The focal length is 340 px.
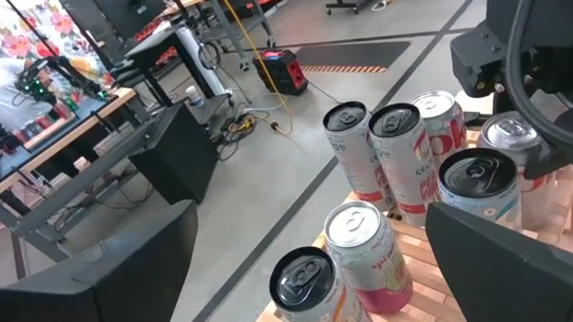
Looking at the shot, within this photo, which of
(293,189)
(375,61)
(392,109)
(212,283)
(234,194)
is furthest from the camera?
(375,61)

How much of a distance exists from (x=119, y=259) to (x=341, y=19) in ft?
14.833

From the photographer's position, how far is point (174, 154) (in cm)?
236.8

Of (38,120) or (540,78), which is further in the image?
(38,120)

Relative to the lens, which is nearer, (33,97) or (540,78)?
(540,78)

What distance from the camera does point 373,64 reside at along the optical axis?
9.808 feet

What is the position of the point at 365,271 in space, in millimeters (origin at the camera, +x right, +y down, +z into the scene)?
(72, 101, 313)

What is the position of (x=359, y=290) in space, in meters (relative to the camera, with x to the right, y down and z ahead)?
(0.072, 0.129, 0.341)

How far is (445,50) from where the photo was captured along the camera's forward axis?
8.729 feet

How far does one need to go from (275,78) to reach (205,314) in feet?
7.036

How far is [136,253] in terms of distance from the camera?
0.071 metres

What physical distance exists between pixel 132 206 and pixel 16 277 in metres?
1.189

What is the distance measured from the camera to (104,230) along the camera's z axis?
2743mm

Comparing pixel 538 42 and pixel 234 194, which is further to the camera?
pixel 234 194

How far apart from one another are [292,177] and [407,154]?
1.966m

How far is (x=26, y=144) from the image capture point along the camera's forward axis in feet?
7.668

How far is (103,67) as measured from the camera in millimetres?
3048

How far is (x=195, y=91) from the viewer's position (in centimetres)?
350.7

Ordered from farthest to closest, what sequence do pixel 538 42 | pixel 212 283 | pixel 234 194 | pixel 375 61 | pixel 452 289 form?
pixel 375 61, pixel 234 194, pixel 212 283, pixel 538 42, pixel 452 289

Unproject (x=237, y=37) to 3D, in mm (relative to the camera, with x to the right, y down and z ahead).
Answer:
(-637, -1616, 4434)

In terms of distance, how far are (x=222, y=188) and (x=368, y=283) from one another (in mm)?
2326

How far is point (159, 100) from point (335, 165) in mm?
1892

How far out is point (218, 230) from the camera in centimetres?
223.0
